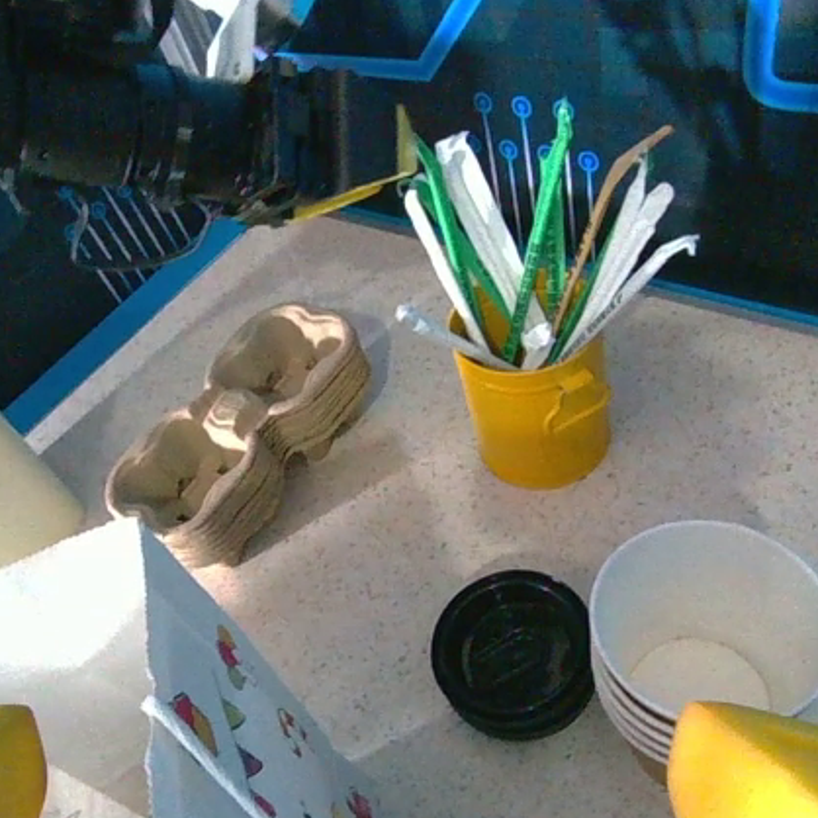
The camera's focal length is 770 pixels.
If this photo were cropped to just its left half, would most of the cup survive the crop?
no
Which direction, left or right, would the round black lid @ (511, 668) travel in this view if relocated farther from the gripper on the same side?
right
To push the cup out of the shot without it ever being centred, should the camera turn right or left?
left
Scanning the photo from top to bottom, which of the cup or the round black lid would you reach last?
the round black lid
